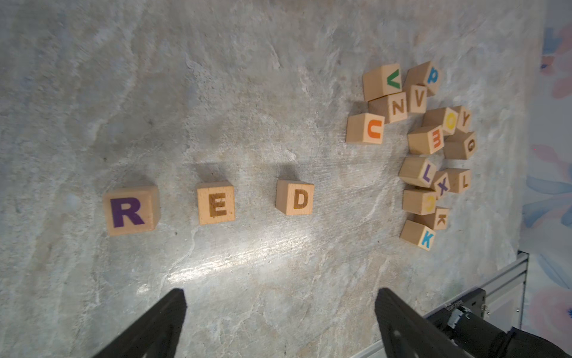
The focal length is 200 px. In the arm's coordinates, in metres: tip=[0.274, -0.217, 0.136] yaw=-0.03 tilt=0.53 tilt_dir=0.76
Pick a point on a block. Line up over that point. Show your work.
Block: pixel (132, 208)
Spot straight below the gripper: (236, 222)
Error right in the image ≈ -0.080 m
Error up in the image ≈ 0.028 m
Image right, in the arm's axes = (cos(yaw), sin(yaw)) = (cos(-0.03), sin(-0.03)) = (1.000, -0.030)
Image up, in the arm's axes = (-sin(yaw), cos(yaw)) = (0.030, 1.000)
Move = error right × image right + error up × image up = -0.080 × (1.000, -0.030) + 0.028 × (0.030, 1.000) = (-0.079, 0.030) m
New position = tip + move = (0.274, -0.217) + (-0.079, 0.030) = (0.195, -0.187) m
Length of the move = √((-0.079)² + 0.030²) = 0.085 m
Lined up before the move (within 0.02 m)? 0.085 ≥ 0.02, so no
